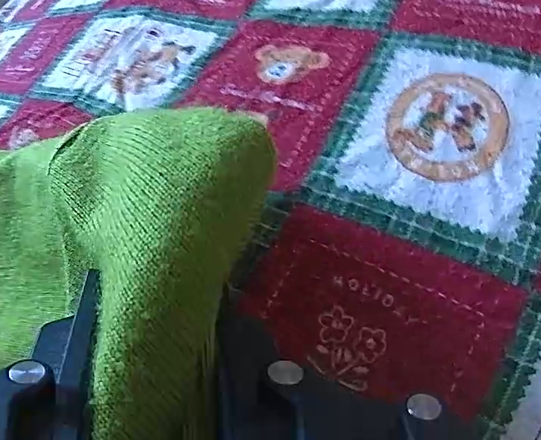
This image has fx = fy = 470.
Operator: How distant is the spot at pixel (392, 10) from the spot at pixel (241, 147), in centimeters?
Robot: 13.7 cm
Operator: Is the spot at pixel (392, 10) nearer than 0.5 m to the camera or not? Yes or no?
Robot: yes
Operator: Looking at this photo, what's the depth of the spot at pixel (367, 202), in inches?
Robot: 6.4 in
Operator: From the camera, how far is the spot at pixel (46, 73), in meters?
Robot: 0.307 m
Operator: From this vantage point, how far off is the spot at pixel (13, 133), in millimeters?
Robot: 281 mm
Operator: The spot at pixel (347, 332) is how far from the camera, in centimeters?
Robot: 14.4 cm
